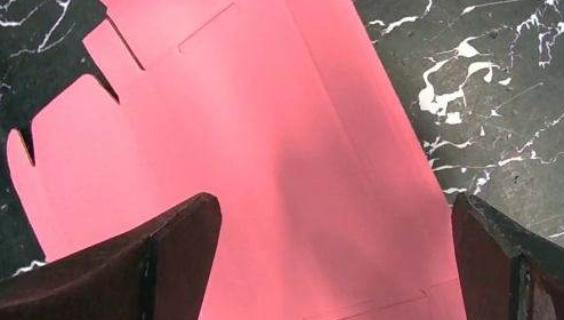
Which is farther out, the point at column 415, row 265 or the point at column 528, row 311?
the point at column 415, row 265
Find the difference in distance from the camera, the point at column 428, row 113 versus the point at column 344, row 158. Measure in cm. No need to be exact.
6cm
Estimate the true distance between the point at column 160, row 156 and the point at column 344, row 158. Measure in cm. No need to be exact.
9cm
Checking: how far is the point at column 160, row 156 from my camera right now (cm)? No need to be exact.
23cm
